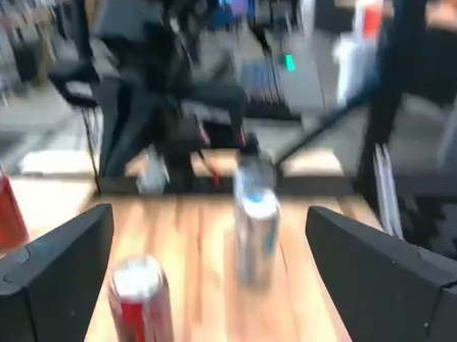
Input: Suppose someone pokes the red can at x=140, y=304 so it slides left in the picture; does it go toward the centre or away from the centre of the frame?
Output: away from the centre
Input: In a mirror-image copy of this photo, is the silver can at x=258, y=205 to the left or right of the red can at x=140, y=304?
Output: left
